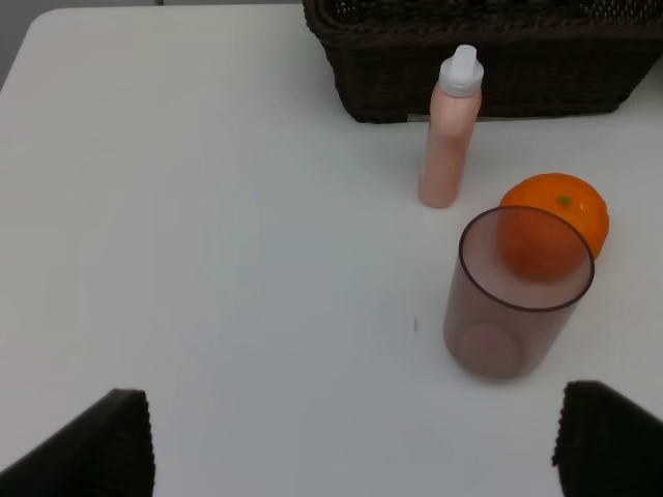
camera depth of the point at (153, 333) - 0.423 m
the cup at (516, 295) observed depth - 0.385 m
spatial distance the point at (603, 463) to the cup at (516, 295) - 0.290 m
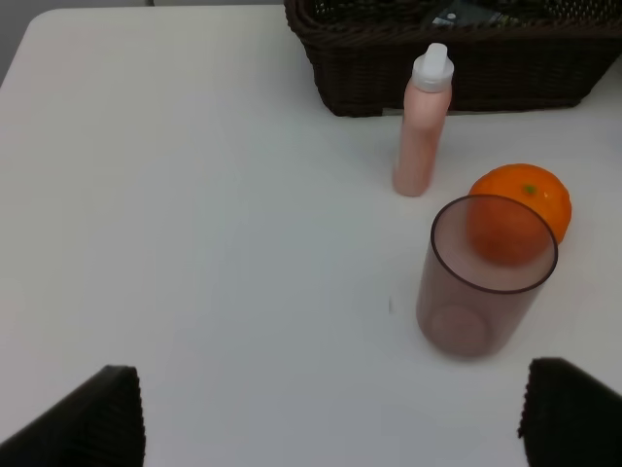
camera depth of the point at (17, 163) - 0.506 m
the point at (325, 378) observed depth - 0.395 m
spatial distance the point at (475, 392) to the point at (318, 108) - 0.288 m
